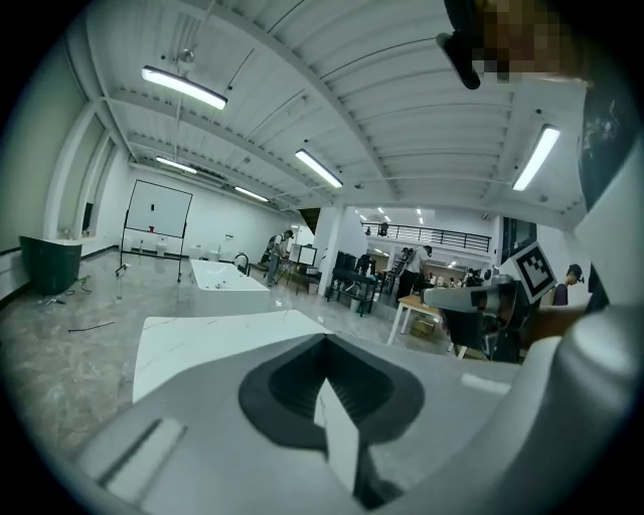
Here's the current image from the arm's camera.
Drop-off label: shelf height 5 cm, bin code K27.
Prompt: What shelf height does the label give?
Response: 5 cm

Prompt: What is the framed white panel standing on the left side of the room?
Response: A whiteboard on a stand

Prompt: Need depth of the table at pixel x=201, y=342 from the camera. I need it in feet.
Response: 1.2ft

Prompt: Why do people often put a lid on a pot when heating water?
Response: A lid keeps the heat in, so the water boils faster.

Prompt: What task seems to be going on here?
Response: Someone seems to be using a gripper device near a white surface, but the exact task isn't clear.

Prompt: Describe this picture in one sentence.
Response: A fisheye view from a gripper shows a large, bright indoor space with a whiteboard, white furniture, several people and long ceiling lights.

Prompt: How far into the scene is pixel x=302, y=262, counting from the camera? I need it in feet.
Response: 12.5ft

